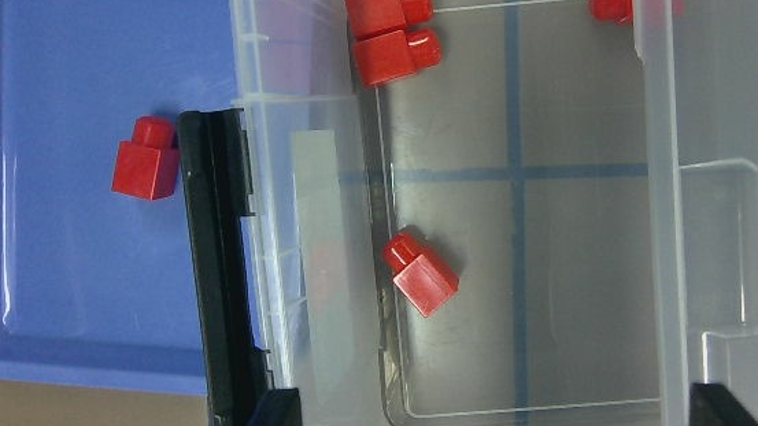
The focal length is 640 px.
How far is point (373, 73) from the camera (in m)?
0.430
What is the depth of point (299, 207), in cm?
33.3
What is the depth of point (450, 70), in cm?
46.3
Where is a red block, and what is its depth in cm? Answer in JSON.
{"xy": [147, 162], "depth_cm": 44.6}
